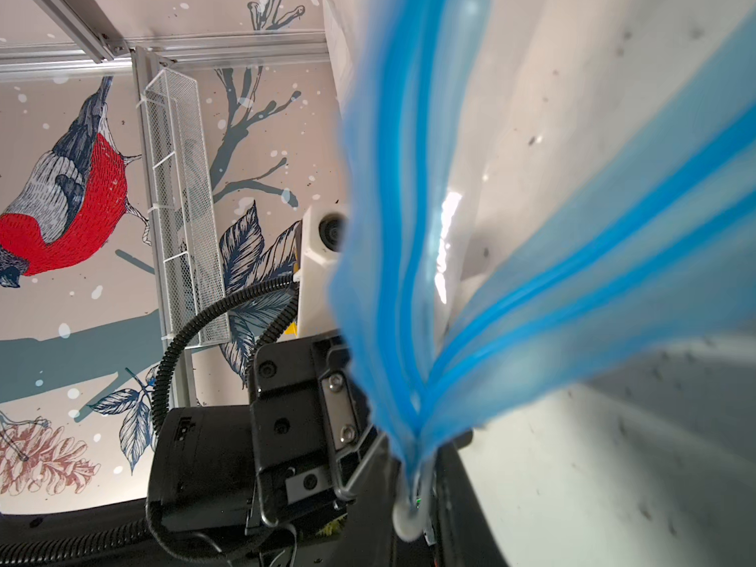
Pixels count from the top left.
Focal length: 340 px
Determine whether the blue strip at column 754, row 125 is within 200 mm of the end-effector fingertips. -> yep
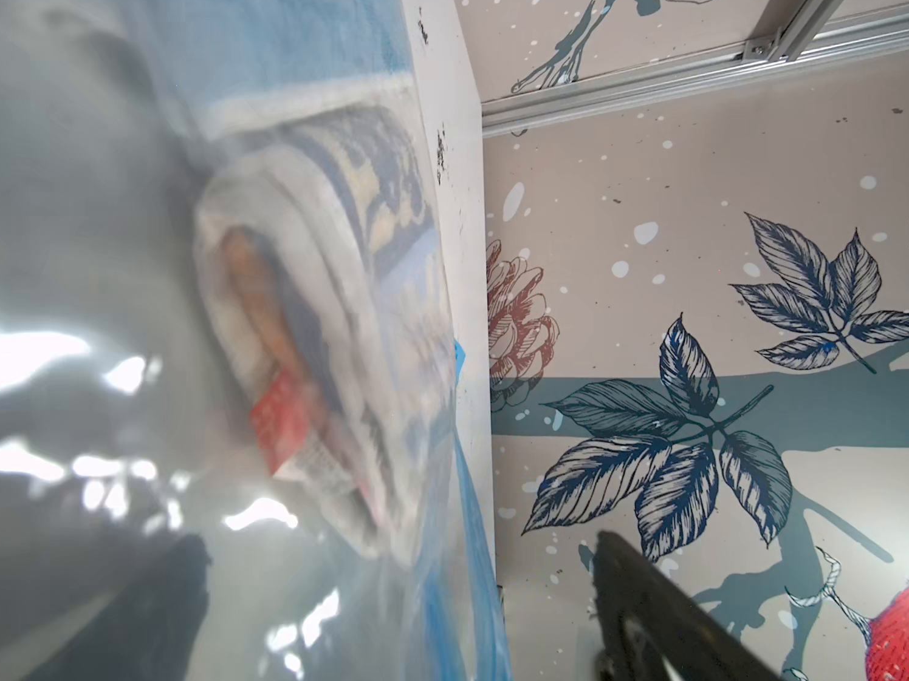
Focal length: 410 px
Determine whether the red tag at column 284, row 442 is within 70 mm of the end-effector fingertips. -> yep
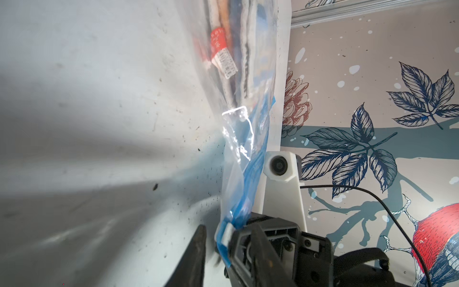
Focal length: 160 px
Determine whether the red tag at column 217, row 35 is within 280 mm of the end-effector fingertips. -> yep
